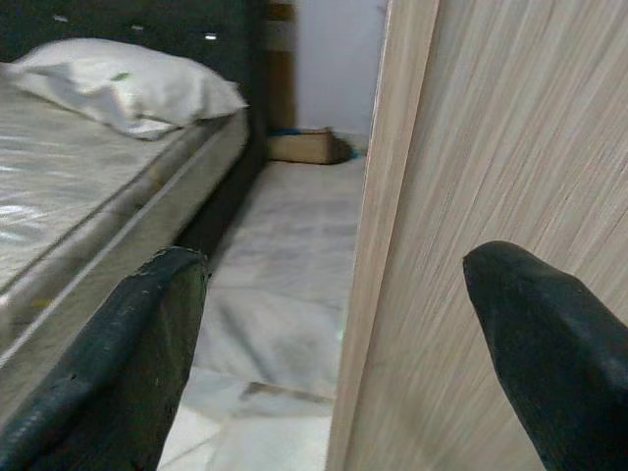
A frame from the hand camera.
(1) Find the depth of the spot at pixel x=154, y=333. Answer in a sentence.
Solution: That's 6.8 centimeters.
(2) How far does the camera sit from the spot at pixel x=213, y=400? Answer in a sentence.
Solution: The spot at pixel x=213, y=400 sits about 87.5 centimeters away.
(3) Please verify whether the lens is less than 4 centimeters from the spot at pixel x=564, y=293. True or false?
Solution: false
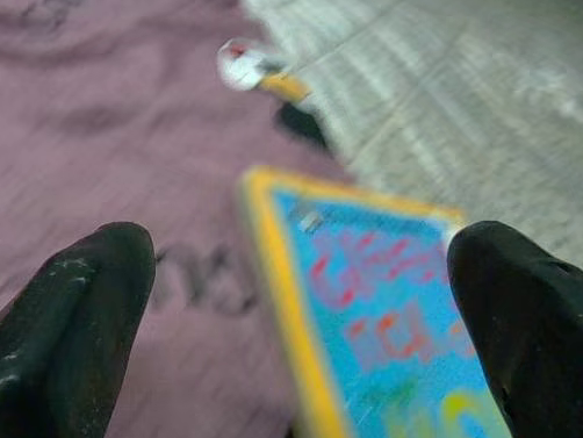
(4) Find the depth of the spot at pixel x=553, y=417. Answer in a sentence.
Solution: That's 6.9 centimeters.
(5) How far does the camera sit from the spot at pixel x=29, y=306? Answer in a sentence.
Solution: The spot at pixel x=29, y=306 sits about 6.3 centimeters away.
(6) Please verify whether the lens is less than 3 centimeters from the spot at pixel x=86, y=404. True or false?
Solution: false
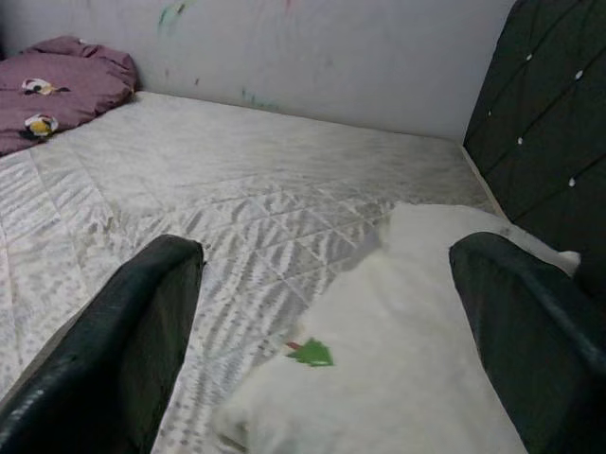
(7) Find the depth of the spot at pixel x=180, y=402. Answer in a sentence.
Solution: That's 46.5 centimeters.
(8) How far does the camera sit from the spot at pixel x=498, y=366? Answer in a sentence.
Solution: The spot at pixel x=498, y=366 sits about 8.4 centimeters away.
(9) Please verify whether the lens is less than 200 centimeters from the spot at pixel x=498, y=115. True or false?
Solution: true
